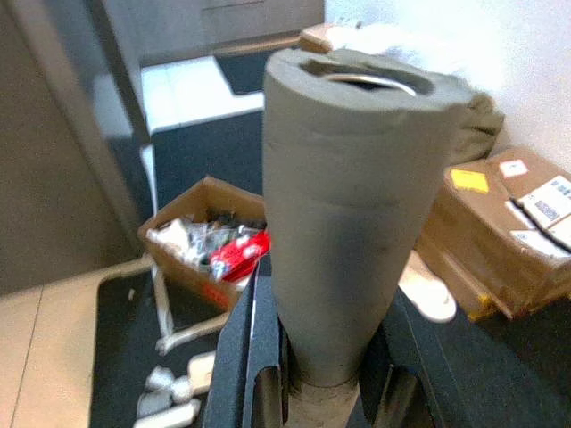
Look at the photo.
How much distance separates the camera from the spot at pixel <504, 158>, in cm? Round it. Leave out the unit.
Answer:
102
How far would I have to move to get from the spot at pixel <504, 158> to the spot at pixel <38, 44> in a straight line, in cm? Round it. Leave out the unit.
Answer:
120
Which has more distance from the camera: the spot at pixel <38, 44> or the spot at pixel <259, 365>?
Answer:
spot at pixel <38, 44>
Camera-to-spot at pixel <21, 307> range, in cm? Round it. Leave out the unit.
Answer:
112
